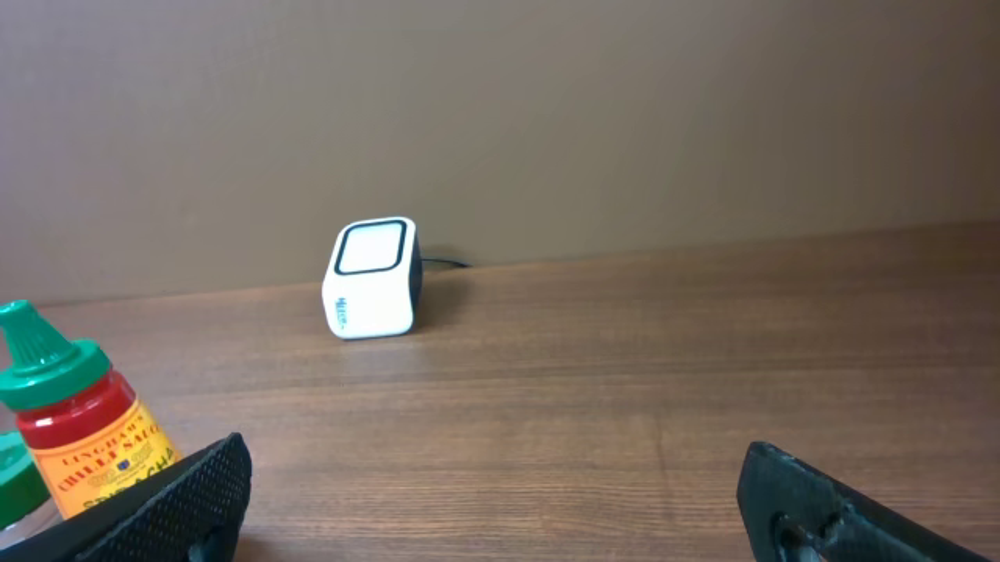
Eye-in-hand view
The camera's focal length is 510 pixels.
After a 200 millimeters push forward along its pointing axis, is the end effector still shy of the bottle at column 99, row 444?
no

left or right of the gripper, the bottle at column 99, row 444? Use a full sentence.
The lateral correction needed for the bottle at column 99, row 444 is to the left.

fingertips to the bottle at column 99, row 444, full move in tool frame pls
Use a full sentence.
Shift 185 millimeters to the left, 96 millimeters down and 108 millimeters forward.

